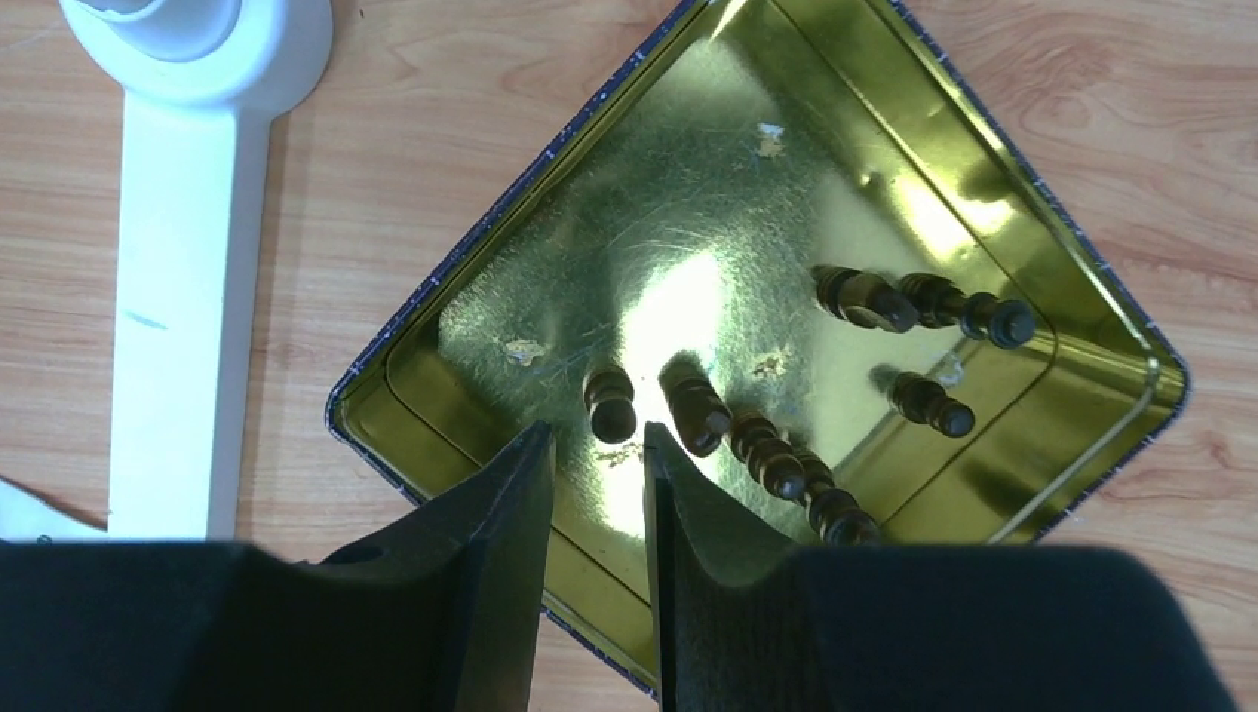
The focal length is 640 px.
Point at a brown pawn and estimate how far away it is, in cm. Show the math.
Position in the image: (862, 300)
Endpoints: (860, 325), (871, 273)
Span in pixels = √((871 - 860)² + (325 - 273)²) = 53 px
Actual span ≈ 1.5 cm
Distance from the camera = focal length · actual span / span in pixels = 640 · 1.5 / 53 = 18.1 cm
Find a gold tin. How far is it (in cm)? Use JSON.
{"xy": [784, 147], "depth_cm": 19.9}
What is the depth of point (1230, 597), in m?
0.255
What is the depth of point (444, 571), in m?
0.062
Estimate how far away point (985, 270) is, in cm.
21.3
